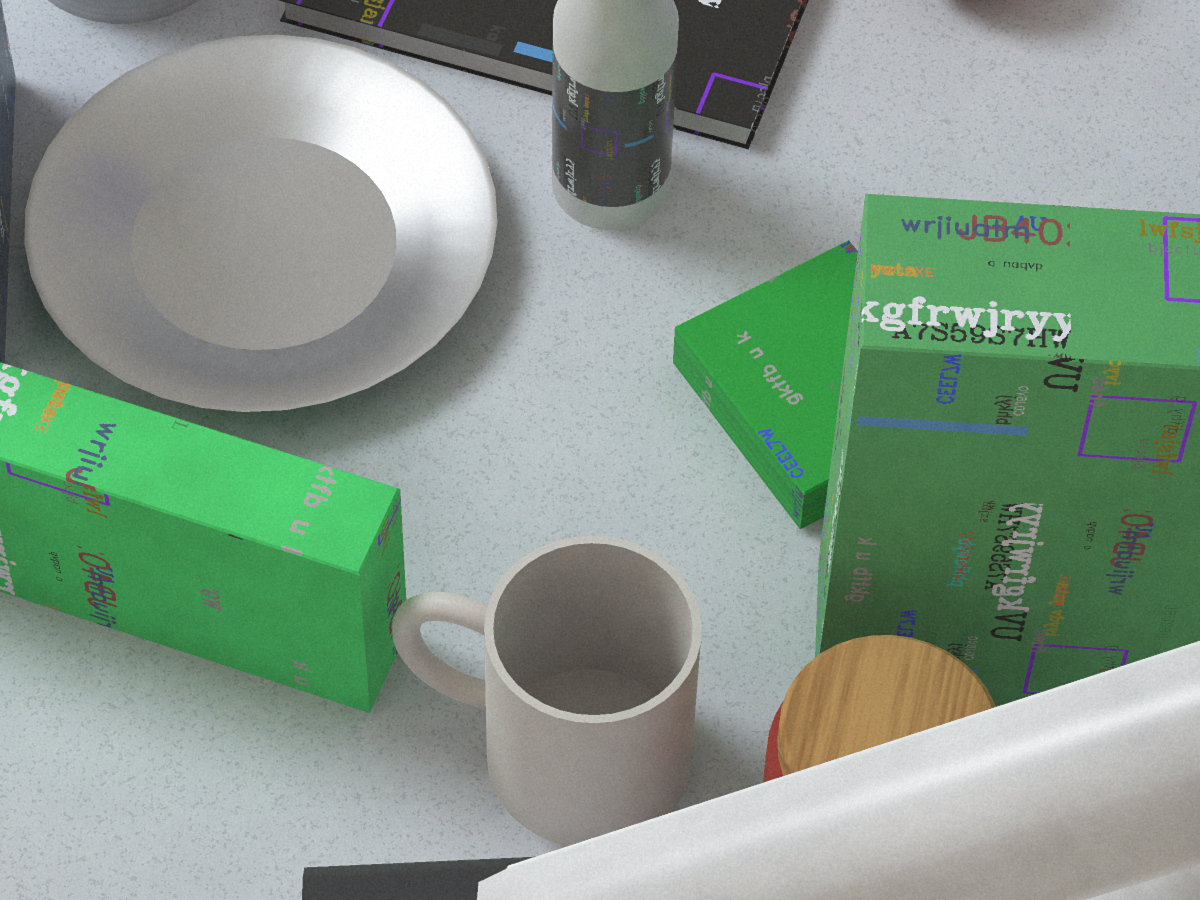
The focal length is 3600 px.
The distance from the camera to the plate at pixel [260, 223] is 1.40 m.
The z-distance from the camera to the spot at [1081, 564] is 1.20 m.
Of the spot at [1, 47] and the spot at [655, 746], the one sitting further away is the spot at [1, 47].
Between the plate at pixel [260, 223] and the mug at pixel [576, 659], the distance is 0.23 m.
From the viewpoint of this photo, the mug at pixel [576, 659] is 1.29 m away.
The distance between the lens and the spot at [144, 193] is 1.41 m.
The estimated distance from the spot at [655, 746] to the spot at [758, 432] is 0.16 m.
